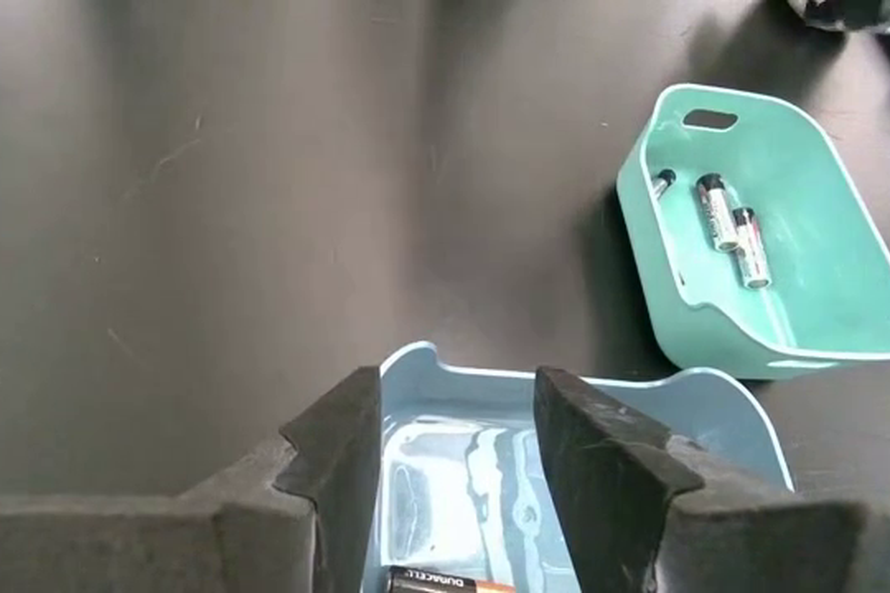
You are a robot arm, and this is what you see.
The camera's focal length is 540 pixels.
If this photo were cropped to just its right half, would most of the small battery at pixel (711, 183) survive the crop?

Yes.

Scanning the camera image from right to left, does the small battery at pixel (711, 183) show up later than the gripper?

No.

